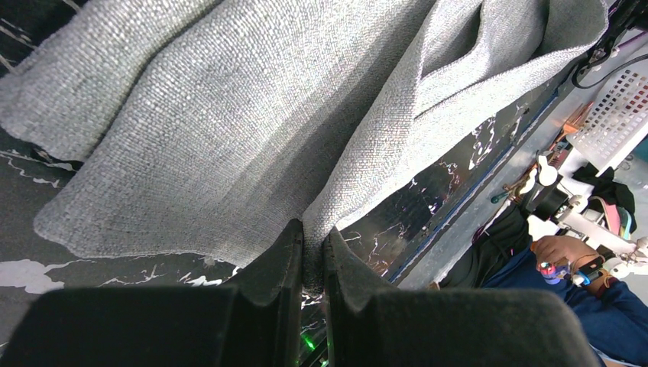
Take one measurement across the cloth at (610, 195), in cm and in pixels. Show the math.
True size ≈ 22.9 cm
Opposite edges: (594, 209), (624, 184)
Size in the image = sqrt((624 - 594)^2 + (209 - 184)^2) = 39 px
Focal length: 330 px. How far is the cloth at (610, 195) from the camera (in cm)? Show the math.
Distance from the camera = focal length * true size / size in the image = 330 * 22.9 / 39 = 193.8 cm
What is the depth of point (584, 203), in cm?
108.2
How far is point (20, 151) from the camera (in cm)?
7.8
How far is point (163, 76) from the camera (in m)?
0.078
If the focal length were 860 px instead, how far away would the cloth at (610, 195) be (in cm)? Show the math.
Distance from the camera = focal length * true size / size in the image = 860 * 22.9 / 39 = 505.0 cm
